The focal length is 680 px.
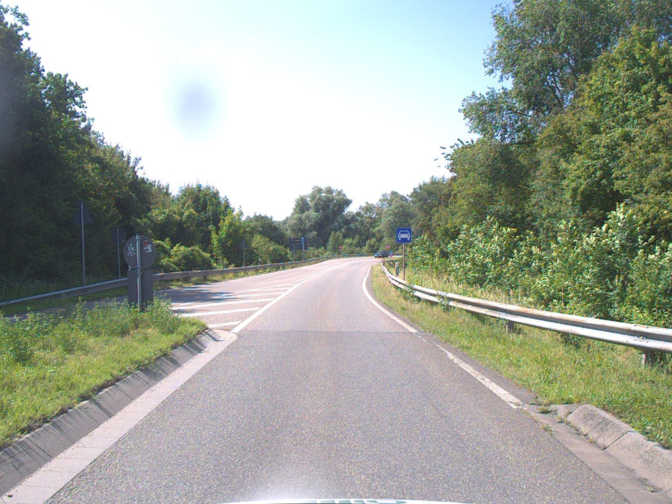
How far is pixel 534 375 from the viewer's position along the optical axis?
319 inches

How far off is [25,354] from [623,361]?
7.92 meters

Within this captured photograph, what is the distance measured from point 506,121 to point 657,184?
16.5 metres

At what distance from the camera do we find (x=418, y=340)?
12.0 m

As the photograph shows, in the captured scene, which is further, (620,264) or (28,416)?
(620,264)

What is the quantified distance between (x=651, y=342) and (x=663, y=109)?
9630 mm

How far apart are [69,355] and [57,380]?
1.68 metres

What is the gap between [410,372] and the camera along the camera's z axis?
8.77 metres

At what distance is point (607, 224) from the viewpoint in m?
16.5

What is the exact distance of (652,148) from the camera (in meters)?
17.5

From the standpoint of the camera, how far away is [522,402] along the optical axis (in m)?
7.10

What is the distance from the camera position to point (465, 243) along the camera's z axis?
29.9 metres

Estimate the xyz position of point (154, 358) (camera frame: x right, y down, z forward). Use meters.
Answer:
(-2.28, 1.28, 8.46)

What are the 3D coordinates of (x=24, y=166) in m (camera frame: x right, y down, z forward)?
(-13.23, -3.43, 28.42)

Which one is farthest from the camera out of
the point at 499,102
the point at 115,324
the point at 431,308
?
the point at 499,102

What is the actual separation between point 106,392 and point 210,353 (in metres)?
3.64

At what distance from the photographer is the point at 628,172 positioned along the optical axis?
18.5 m

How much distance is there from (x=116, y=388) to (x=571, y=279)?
1310cm

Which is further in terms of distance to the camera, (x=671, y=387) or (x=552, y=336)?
(x=552, y=336)

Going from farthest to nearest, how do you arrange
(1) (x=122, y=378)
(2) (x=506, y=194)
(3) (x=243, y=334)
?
(2) (x=506, y=194) → (3) (x=243, y=334) → (1) (x=122, y=378)

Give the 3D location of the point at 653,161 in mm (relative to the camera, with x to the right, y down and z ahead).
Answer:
(7880, -2150, 17080)

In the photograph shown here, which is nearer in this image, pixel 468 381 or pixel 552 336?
pixel 468 381

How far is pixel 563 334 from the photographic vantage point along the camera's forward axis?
482 inches
